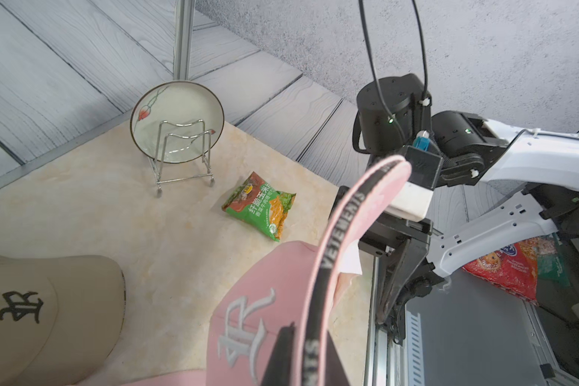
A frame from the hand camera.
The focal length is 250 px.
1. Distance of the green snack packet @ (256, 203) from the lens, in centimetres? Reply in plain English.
The estimated depth of the green snack packet @ (256, 203) from the camera is 54.9cm.
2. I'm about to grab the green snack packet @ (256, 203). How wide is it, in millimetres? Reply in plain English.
The span of the green snack packet @ (256, 203) from edge to edge is 127mm.
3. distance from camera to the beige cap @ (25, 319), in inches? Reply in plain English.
In this image, the depth of the beige cap @ (25, 319) is roughly 11.3in.
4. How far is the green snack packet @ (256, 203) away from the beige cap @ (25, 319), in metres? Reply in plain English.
In the real scene, the green snack packet @ (256, 203) and the beige cap @ (25, 319) are separated by 0.361m, point to point.
